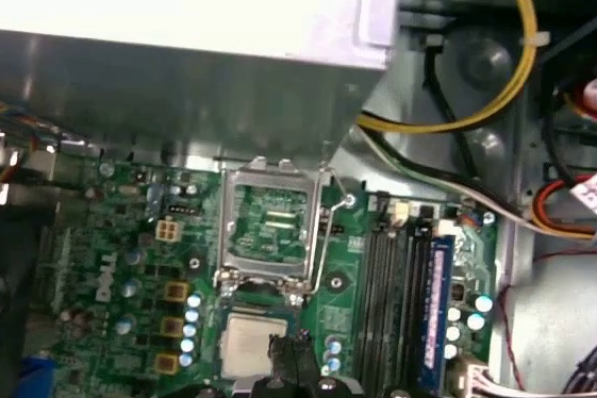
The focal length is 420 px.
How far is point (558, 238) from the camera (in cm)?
22.8
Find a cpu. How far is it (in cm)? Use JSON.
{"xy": [252, 345], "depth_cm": 21.2}
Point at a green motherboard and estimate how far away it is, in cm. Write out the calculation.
Pixel: (131, 281)
Edge pixels: (52, 296), (487, 348)
Apparent size = √((487 − 52)² + (348 − 296)²) = 438 px
Real size ≈ 23.1 cm
Distance from the camera = focal length × real size ÷ apparent size = 420 × 23.1 ÷ 438 = 22.2 cm
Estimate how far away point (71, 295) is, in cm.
22.5
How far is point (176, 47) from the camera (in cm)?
8.8
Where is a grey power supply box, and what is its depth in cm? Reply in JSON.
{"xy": [163, 25], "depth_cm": 8.8}
